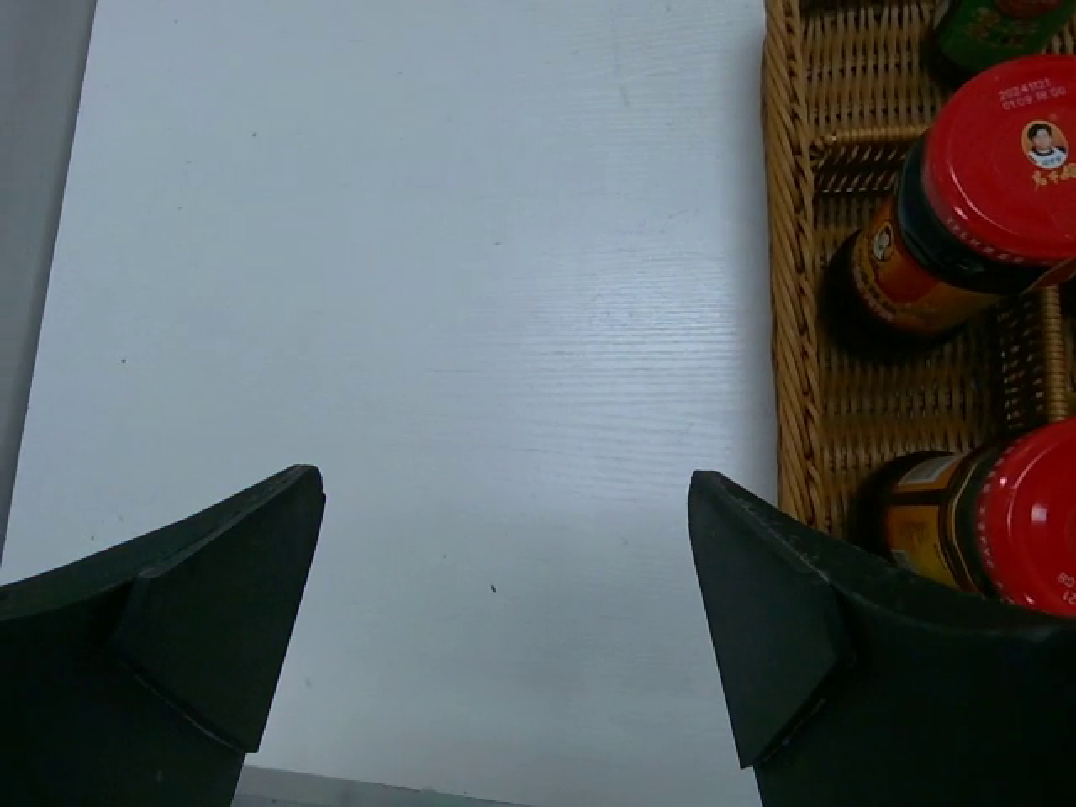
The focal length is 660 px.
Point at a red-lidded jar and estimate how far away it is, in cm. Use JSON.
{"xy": [972, 231], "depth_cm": 19.7}
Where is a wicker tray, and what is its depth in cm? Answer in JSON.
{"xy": [849, 96], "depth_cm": 34.5}
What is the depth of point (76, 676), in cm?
7.1
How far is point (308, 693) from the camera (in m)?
0.36
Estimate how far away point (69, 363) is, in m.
0.42
